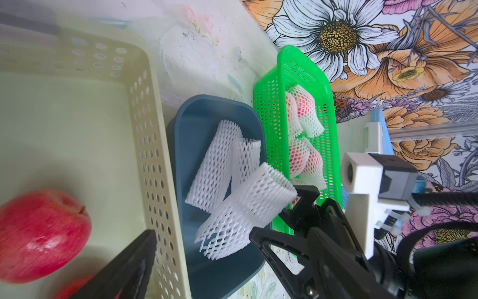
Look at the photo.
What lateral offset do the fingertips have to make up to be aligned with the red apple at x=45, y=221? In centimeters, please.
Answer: left by 14.0 cm
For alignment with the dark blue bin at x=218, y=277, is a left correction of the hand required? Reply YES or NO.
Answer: YES
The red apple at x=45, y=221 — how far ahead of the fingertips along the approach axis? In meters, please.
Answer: approx. 0.025 m
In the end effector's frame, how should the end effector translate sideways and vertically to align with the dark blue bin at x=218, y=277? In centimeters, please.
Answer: left by 2.2 cm, down by 17.8 cm
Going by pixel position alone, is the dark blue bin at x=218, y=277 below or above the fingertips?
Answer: below
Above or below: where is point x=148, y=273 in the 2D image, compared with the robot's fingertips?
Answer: below
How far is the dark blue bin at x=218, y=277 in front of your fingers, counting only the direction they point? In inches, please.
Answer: approx. 2.8 in
